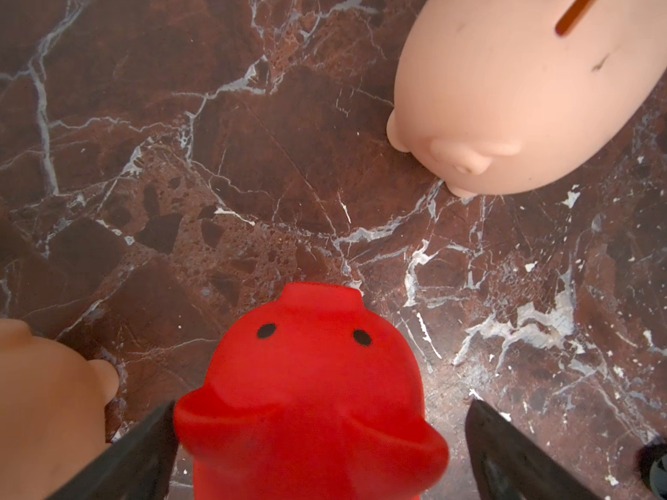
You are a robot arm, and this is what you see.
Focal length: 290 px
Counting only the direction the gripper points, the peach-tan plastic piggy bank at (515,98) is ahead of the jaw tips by 5 cm.
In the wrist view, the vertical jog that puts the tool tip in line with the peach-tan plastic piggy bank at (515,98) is 9 cm up.
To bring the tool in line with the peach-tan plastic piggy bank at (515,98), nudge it right.
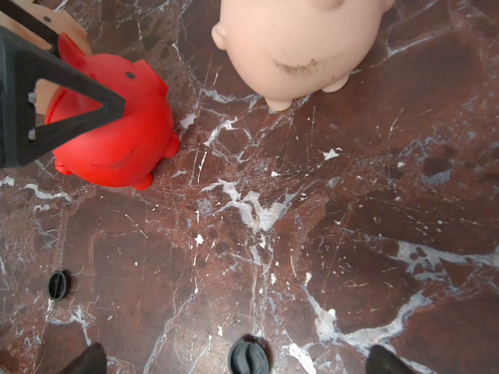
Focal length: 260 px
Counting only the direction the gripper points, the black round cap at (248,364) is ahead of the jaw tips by 8 cm.
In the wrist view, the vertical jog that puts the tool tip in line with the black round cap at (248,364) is 12 cm down.
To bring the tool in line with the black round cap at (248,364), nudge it right.
